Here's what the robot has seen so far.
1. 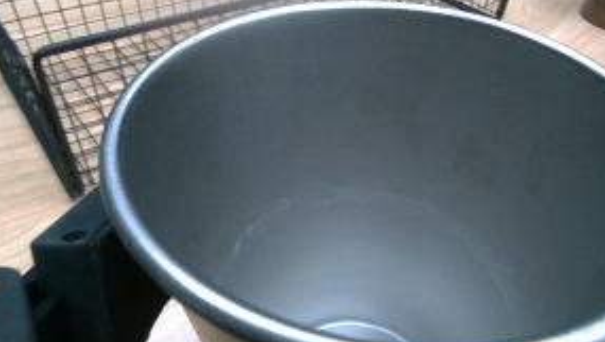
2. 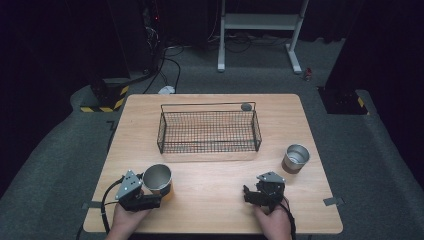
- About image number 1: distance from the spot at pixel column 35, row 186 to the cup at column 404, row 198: 0.197 m
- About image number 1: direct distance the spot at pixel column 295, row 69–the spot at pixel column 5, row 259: 0.174 m
